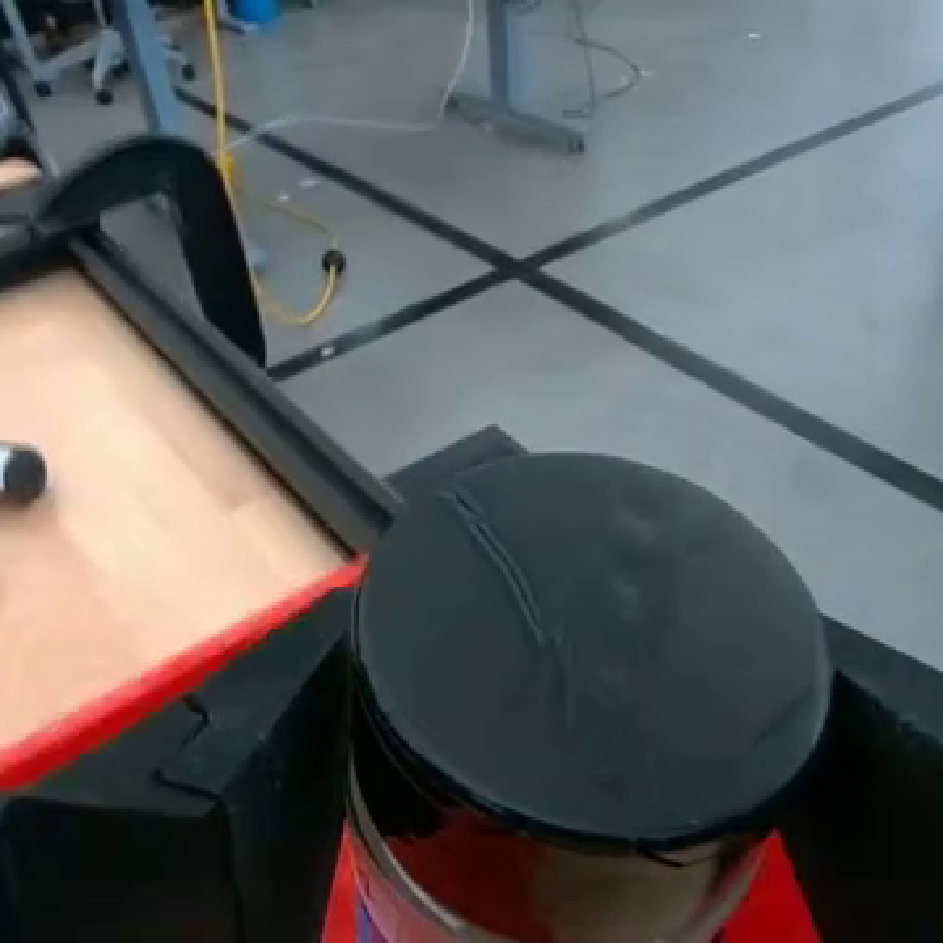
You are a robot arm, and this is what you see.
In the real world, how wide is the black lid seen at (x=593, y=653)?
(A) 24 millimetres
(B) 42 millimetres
B

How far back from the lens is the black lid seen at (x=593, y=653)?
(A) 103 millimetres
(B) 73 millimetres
B

